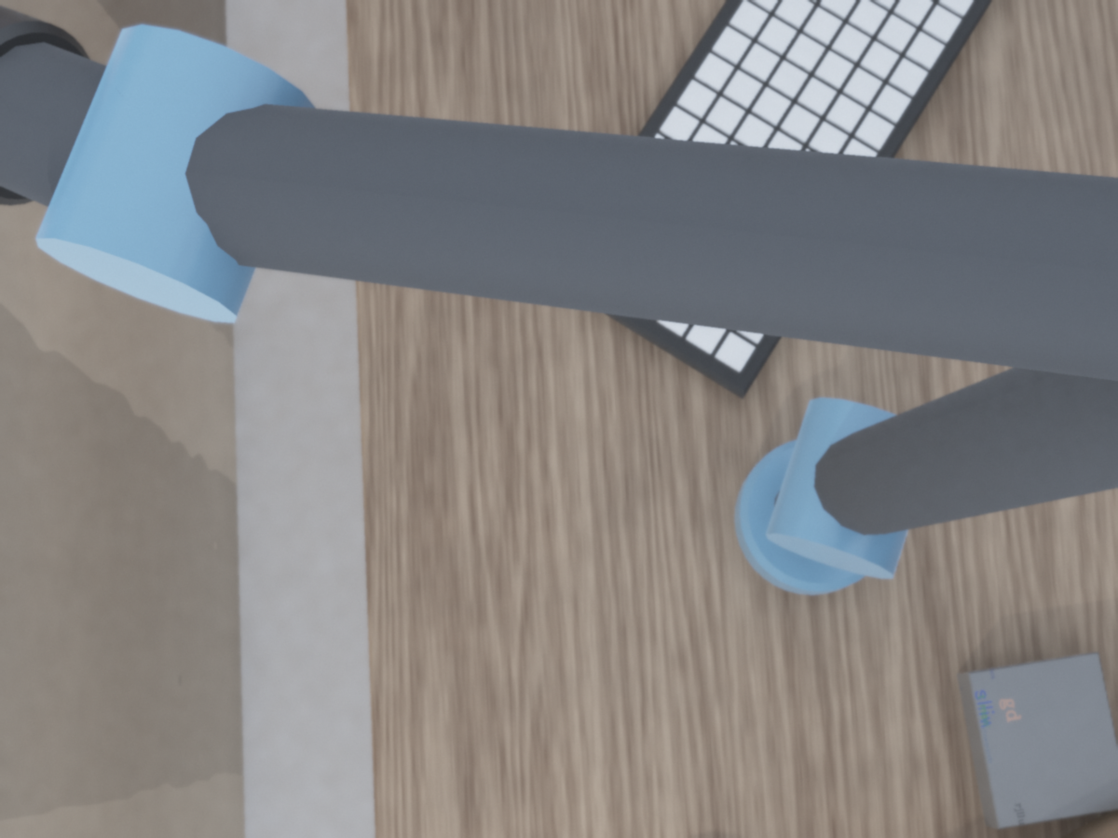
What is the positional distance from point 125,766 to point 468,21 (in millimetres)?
607

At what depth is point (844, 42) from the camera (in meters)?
1.004

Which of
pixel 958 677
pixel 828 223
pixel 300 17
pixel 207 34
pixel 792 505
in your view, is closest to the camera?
pixel 828 223

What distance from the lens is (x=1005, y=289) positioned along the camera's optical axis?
411 millimetres

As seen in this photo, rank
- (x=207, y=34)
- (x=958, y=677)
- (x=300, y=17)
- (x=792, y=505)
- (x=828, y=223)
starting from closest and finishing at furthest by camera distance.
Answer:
(x=828, y=223) < (x=792, y=505) < (x=958, y=677) < (x=207, y=34) < (x=300, y=17)

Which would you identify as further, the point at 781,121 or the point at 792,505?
the point at 781,121

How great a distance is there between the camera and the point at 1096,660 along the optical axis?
3.068 ft

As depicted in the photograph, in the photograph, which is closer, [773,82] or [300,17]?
[773,82]

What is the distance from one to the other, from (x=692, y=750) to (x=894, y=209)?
57.9 centimetres

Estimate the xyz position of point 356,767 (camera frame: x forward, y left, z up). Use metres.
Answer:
(1.776, 0.205, -0.353)

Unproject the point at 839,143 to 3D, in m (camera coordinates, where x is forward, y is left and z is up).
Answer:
(0.994, -0.159, 0.156)

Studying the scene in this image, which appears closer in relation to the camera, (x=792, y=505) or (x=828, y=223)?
(x=828, y=223)

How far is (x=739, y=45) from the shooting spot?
1003 millimetres

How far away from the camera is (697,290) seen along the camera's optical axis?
0.446 metres

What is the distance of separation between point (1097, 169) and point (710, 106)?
0.226 meters

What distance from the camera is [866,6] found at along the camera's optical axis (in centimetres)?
100.8

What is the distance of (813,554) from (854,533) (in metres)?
0.045

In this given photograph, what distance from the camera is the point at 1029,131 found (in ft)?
3.327

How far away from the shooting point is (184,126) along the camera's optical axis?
50.4cm

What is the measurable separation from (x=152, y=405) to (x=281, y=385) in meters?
0.412

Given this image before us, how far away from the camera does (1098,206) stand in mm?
407

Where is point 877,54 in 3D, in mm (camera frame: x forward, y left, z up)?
(1003, -182, 208)

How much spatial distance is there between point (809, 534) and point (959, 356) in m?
0.385
